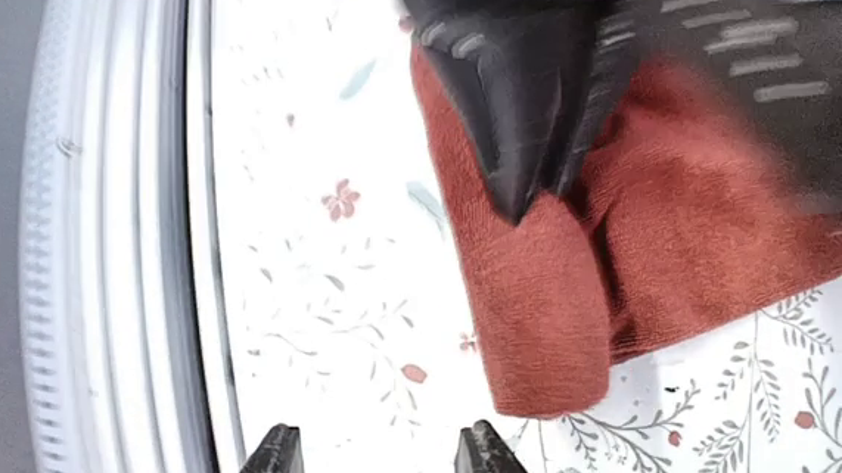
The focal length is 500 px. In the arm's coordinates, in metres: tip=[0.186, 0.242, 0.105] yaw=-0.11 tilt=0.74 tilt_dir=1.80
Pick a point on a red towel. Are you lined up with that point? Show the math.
Red towel: pixel (680, 235)
Going straight down, the gripper lands at: (453, 379)
Gap right in the picture ≈ 0.089 m
Gap up in the picture ≈ 0.048 m
Picture right, in the arm's axes = (cos(yaw), sin(yaw)) = (cos(-0.11), sin(-0.11)) = (0.994, -0.110)
Picture up, in the arm's axes = (-sin(yaw), cos(yaw)) = (0.110, 0.994)
Move = gap right * picture right + gap up * picture up = 0.089 * (0.994, -0.110) + 0.048 * (0.110, 0.994) = (0.094, 0.038) m
Goal = tip + move = (0.186, 0.242) + (0.094, 0.038) = (0.280, 0.280) m
Distance to move = sqrt(0.094^2 + 0.038^2) = 0.101 m
Lined up (within 0.02 m)? 0.101 >= 0.02, so no
